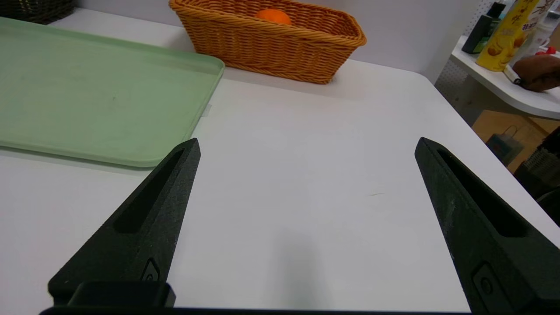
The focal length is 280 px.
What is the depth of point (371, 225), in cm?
25.5
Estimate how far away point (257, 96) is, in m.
0.41
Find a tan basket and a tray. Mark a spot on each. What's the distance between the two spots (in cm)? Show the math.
Tan basket: at (300, 51), depth ≈ 42.4 cm
Tray: at (106, 96), depth ≈ 33.7 cm
Difference in the image plane ≈ 25.3 cm
Depth difference = 42.4 - 33.7 = 8.7 cm
Straight-line distance = sqrt(difference in the image plane^2 + depth difference^2) = sqrt(25.3^2 + 8.7^2) = 26.8 cm
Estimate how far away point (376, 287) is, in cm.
20.9
